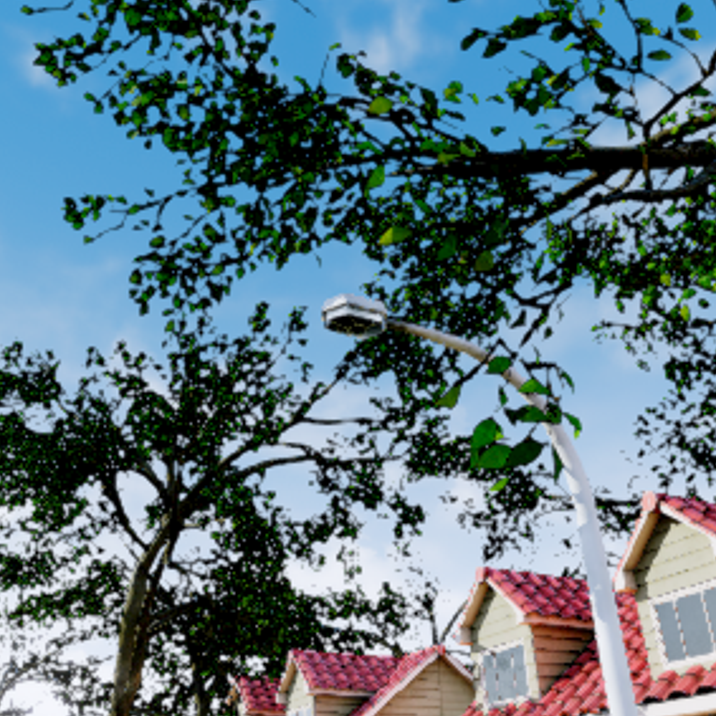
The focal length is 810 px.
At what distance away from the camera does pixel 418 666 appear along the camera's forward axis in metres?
25.4

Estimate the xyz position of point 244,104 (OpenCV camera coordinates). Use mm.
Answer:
(-1260, -2820, 8768)

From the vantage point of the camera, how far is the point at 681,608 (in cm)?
1345

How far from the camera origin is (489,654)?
17536 millimetres

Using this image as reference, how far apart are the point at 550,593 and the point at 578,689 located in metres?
2.45

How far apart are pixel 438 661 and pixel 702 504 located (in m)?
14.2

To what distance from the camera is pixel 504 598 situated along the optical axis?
17.0m

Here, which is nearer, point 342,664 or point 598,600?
point 598,600

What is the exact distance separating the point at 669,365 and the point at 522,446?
27461mm

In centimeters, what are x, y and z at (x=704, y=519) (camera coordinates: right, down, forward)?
(554, 254, 1318)

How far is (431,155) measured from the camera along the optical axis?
25.6 ft

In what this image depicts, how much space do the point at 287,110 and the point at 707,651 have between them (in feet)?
34.0

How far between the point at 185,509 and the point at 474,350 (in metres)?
35.6

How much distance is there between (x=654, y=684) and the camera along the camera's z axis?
13.4 m

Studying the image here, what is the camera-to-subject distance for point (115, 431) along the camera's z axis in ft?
126

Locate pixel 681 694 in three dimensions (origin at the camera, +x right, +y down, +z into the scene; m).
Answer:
(5.08, 5.23, 13.08)

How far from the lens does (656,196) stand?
313 inches

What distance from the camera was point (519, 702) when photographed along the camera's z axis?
1638cm

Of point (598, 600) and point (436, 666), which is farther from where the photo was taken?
point (436, 666)

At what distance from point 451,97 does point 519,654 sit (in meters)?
13.4
